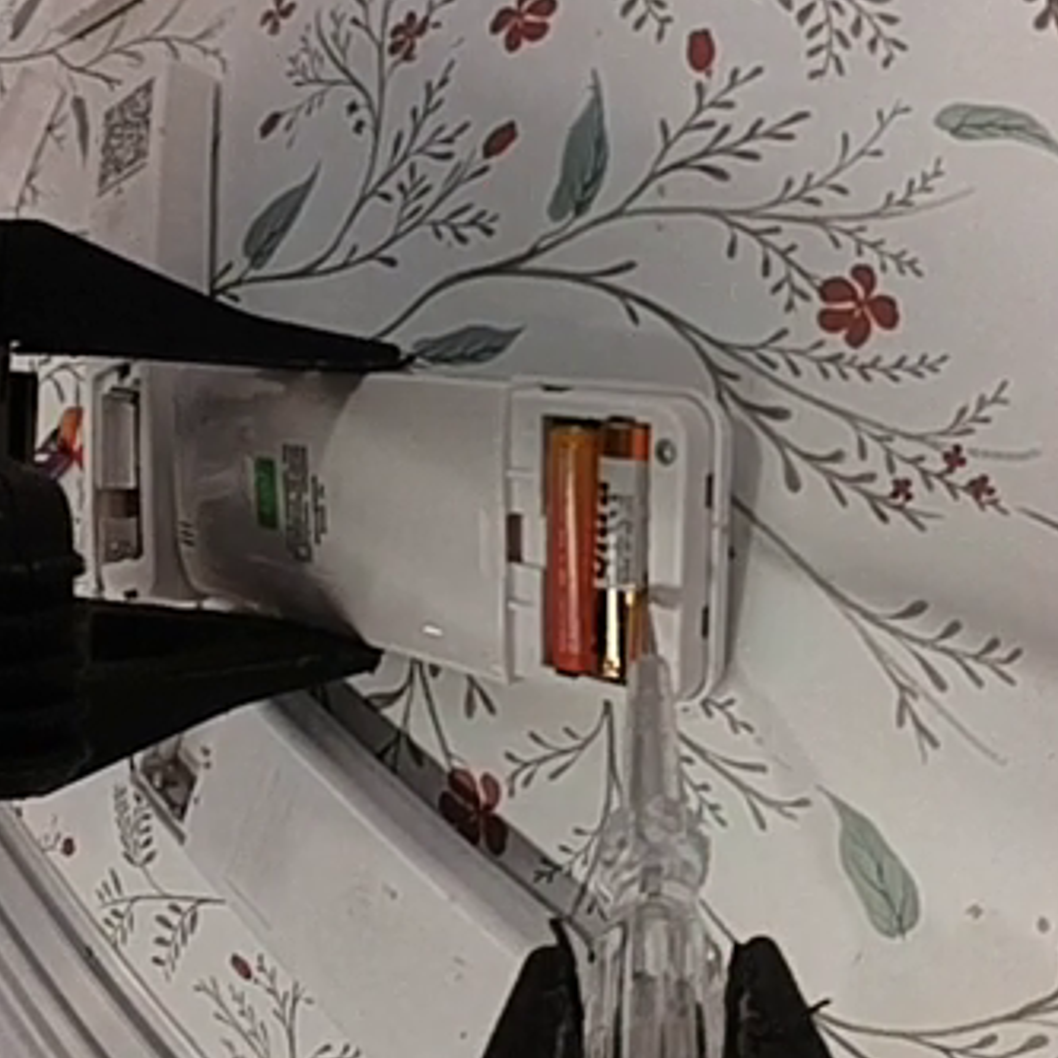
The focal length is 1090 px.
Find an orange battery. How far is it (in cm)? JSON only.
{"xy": [567, 443], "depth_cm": 18.1}
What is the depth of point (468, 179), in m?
0.23
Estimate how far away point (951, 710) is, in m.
0.16
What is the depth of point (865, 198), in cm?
18.1
